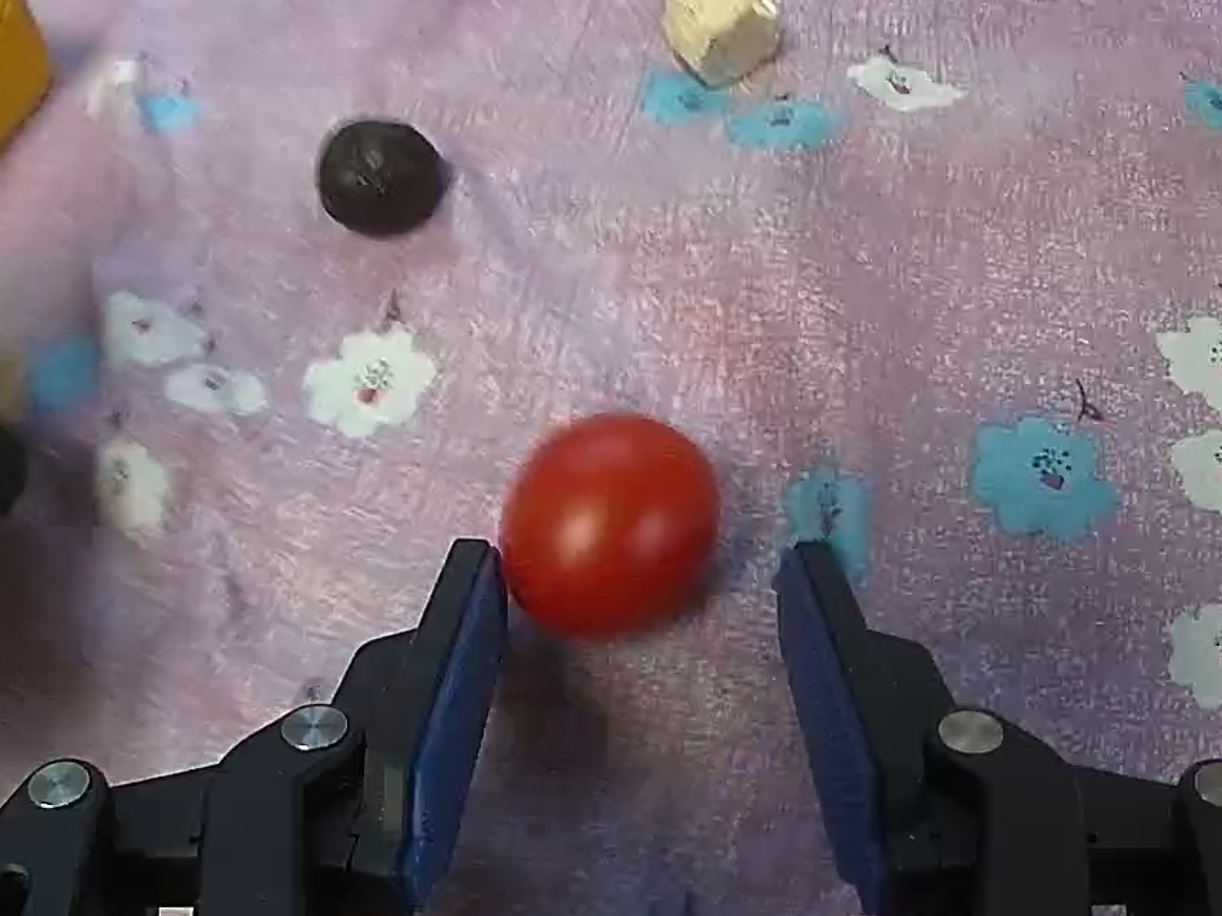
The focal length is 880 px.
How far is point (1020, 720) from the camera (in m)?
0.11
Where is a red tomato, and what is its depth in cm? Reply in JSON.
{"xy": [612, 524], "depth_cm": 11.0}
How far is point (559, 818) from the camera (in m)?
0.11
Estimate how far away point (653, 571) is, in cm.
11.1
